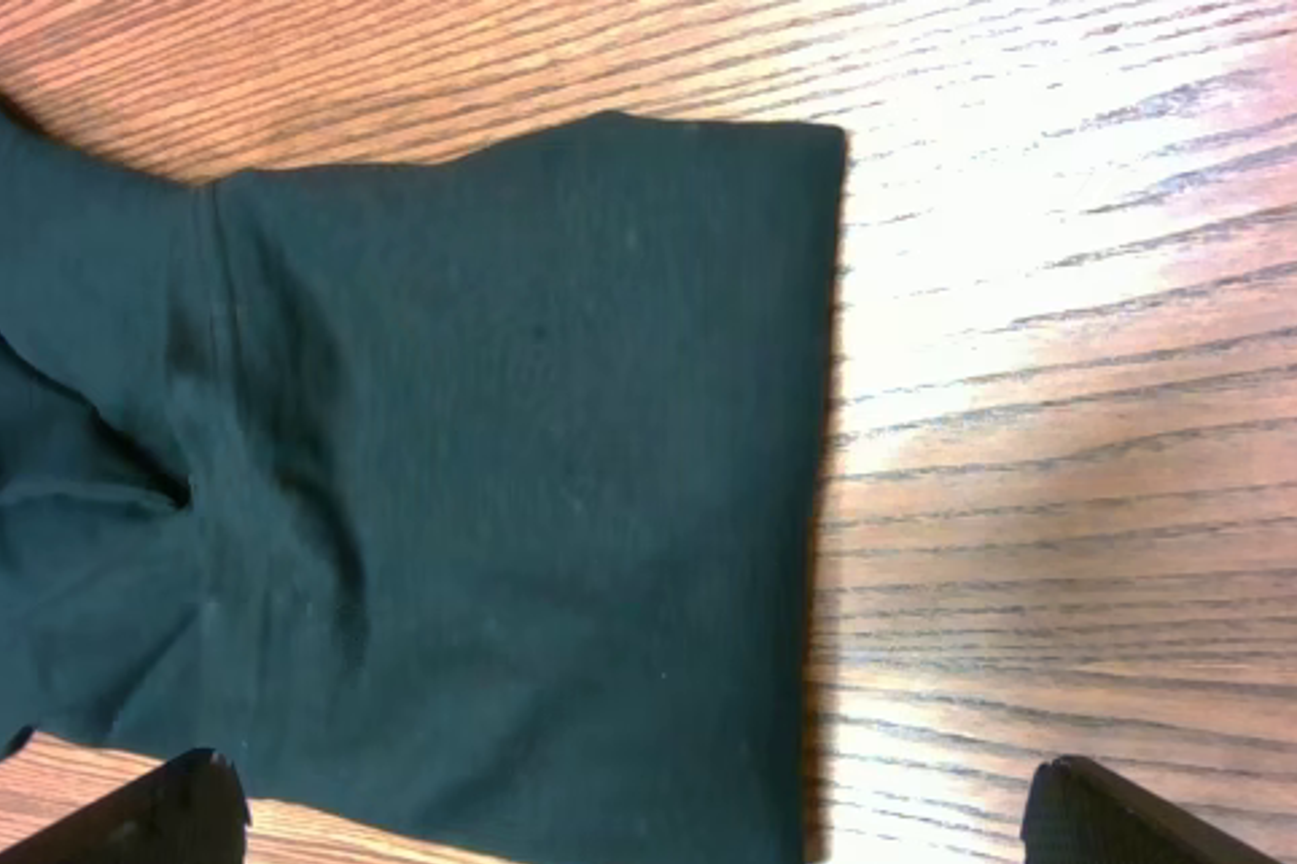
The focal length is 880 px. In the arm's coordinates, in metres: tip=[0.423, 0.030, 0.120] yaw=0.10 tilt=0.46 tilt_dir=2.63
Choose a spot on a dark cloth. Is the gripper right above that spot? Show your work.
Dark cloth: pixel (321, 448)
Going straight down, the gripper lands at: (834, 544)
Offset right in the image ≈ -0.148 m
Offset up in the image ≈ 0.016 m
Image right, in the arm's axes = (cos(yaw), sin(yaw)) = (cos(0.10), sin(0.10)) = (0.995, 0.100)
Image up, in the arm's axes = (-sin(yaw), cos(yaw)) = (-0.100, 0.995)
Move = offset right * image right + offset up * image up = -0.148 * (0.995, 0.100) + 0.016 * (-0.100, 0.995) = (-0.149, 0.001) m
New position = tip + move = (0.423, 0.030) + (-0.149, 0.001) = (0.274, 0.031) m
Distance to move = sqrt((-0.149)^2 + 0.001^2) = 0.149 m
Lined up (within 0.02 m)? 0.149 >= 0.02, so no
